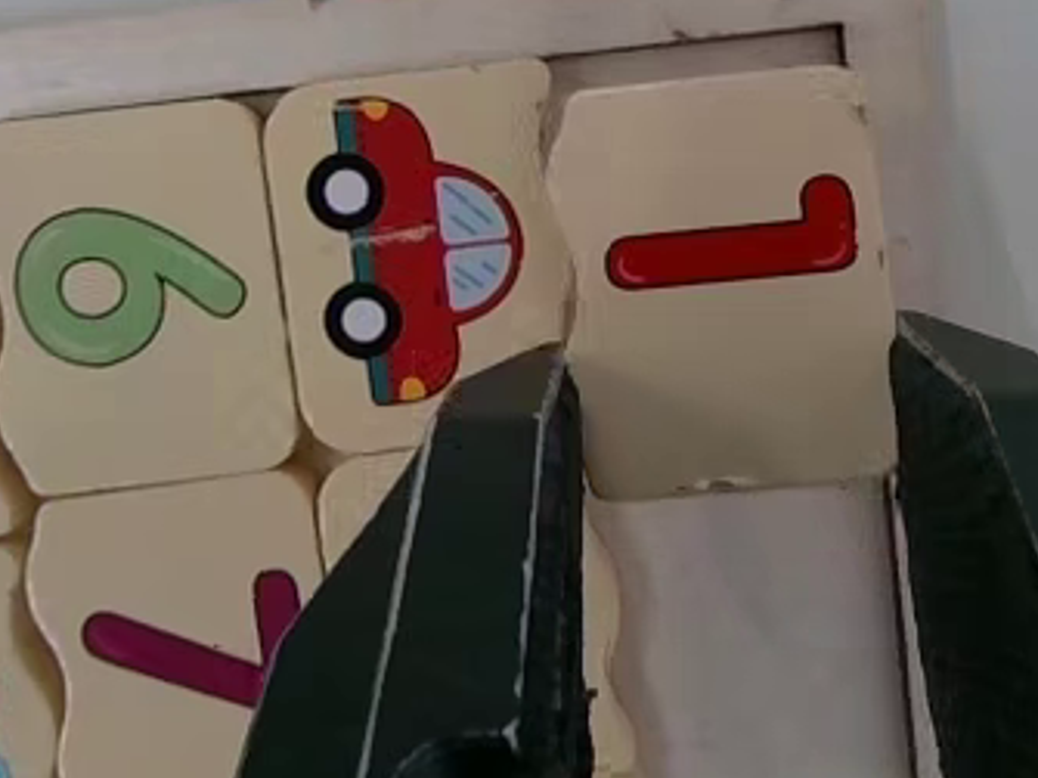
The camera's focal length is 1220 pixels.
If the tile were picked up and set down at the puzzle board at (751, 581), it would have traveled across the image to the right.
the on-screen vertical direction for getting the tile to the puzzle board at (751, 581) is down
